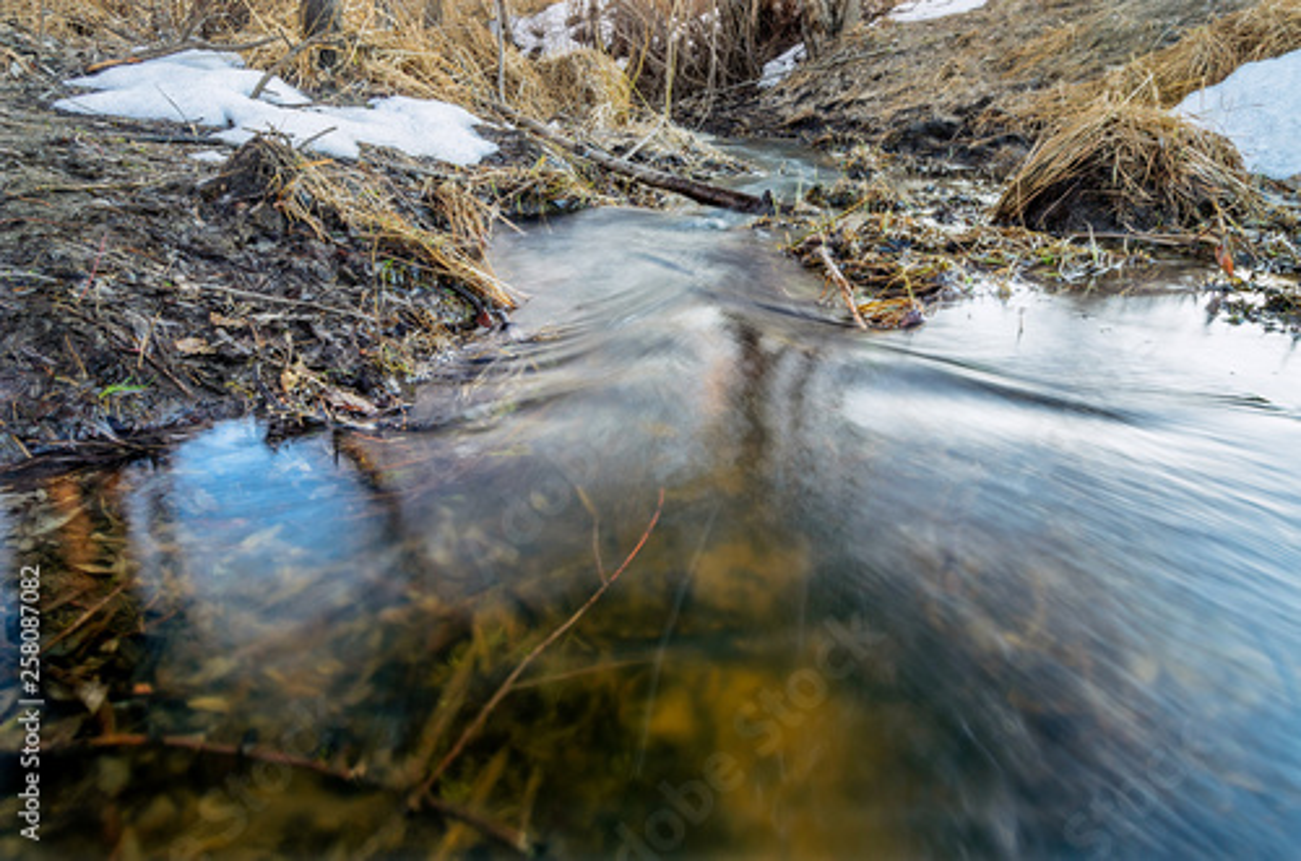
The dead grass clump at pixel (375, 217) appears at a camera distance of 1454 mm.
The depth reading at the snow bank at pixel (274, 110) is 1925 mm.
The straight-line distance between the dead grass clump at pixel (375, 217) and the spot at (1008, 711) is 1362 mm.
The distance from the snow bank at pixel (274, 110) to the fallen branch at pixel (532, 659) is 1827 mm.
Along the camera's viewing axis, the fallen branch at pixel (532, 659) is 740 mm out.
